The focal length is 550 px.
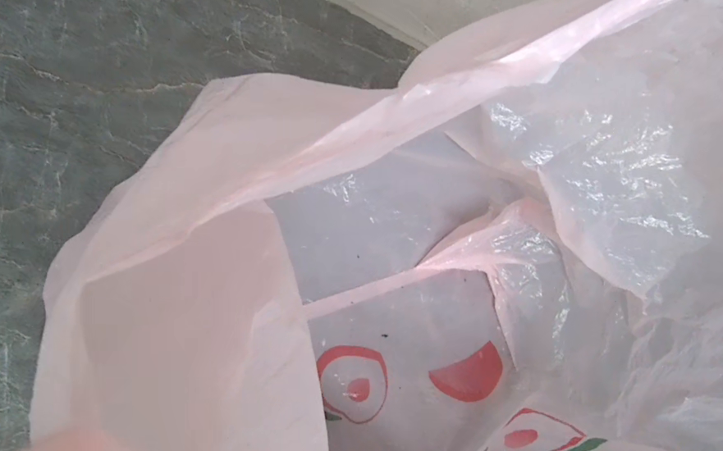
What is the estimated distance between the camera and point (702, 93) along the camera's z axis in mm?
199

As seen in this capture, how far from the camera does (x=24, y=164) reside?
300 mm

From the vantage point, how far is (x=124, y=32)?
0.363m

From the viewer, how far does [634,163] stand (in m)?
0.219

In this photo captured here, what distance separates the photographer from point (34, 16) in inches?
13.33

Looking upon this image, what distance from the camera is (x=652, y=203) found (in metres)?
0.222

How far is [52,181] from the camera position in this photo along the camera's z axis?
11.98 inches

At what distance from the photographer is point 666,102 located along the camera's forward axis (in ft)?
0.670

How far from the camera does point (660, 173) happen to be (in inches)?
8.58
